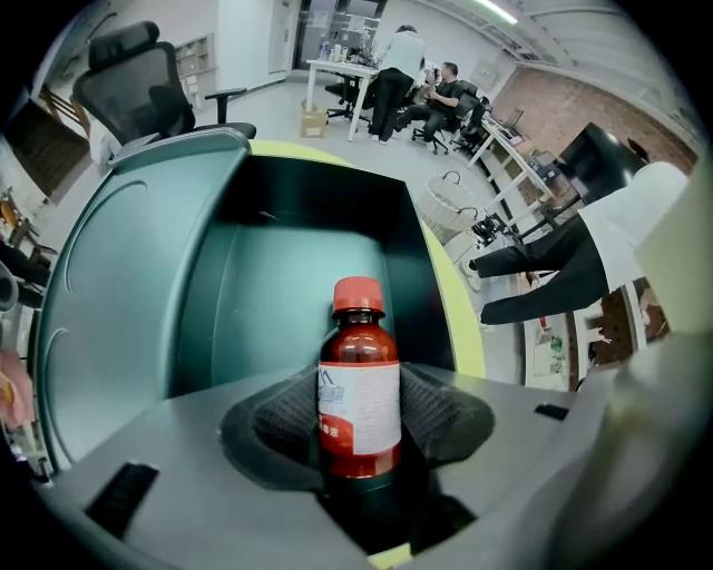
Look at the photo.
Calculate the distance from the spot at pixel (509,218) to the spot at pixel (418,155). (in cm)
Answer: 157.8 cm
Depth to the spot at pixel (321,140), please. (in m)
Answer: 1.365 m
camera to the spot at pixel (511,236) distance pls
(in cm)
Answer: 145.4 cm
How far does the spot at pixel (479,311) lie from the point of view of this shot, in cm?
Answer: 106.3 cm
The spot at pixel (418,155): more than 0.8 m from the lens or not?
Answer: yes
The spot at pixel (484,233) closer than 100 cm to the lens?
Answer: no
